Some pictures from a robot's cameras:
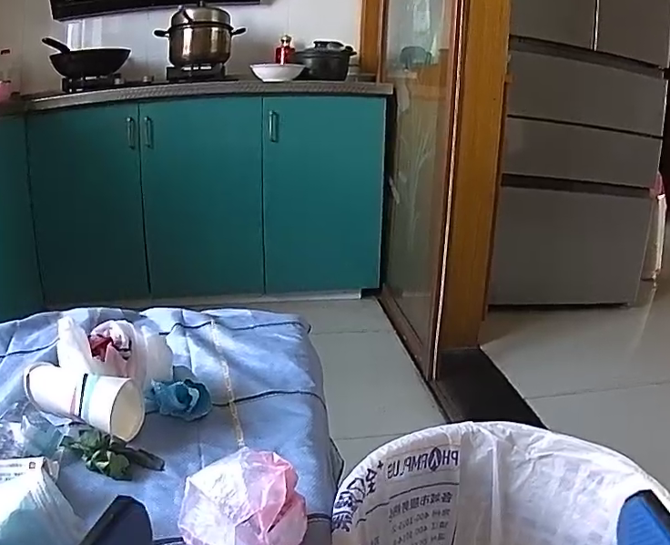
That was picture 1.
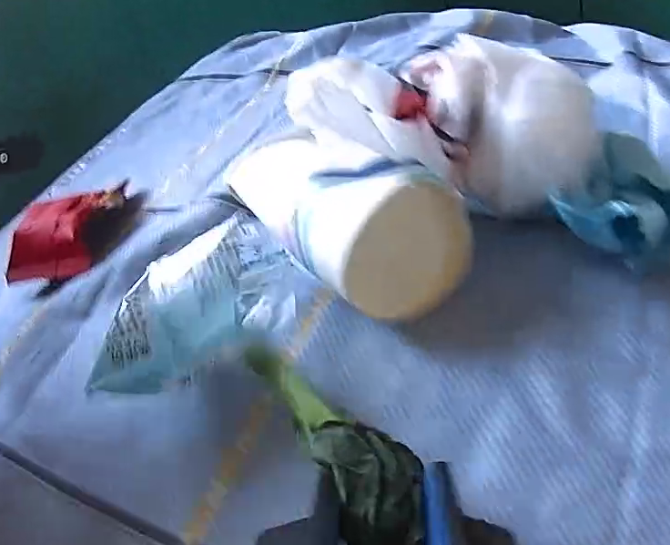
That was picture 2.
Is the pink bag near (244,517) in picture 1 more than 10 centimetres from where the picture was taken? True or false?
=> true
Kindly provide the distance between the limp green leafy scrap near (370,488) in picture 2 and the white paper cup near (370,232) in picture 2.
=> 9 centimetres
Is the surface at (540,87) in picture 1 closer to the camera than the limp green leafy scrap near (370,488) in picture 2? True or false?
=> false
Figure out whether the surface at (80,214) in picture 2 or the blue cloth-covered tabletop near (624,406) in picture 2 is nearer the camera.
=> the blue cloth-covered tabletop near (624,406) in picture 2
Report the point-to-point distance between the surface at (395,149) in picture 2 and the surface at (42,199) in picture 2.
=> 33 centimetres
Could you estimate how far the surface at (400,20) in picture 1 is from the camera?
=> 183 centimetres
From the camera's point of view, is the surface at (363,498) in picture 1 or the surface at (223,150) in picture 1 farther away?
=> the surface at (223,150) in picture 1
